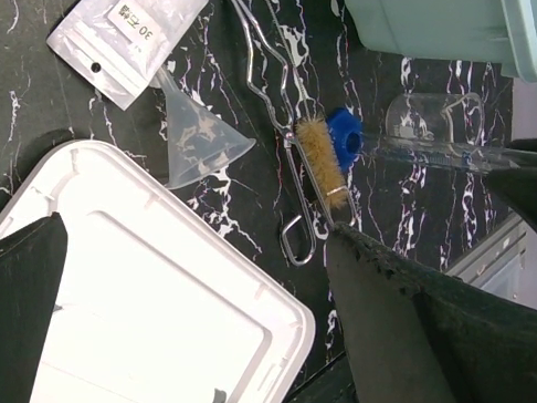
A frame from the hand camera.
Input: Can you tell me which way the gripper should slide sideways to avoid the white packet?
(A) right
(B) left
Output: (A) right
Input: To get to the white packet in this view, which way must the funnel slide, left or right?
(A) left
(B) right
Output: (A) left
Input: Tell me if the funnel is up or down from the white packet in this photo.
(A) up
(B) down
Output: (B) down
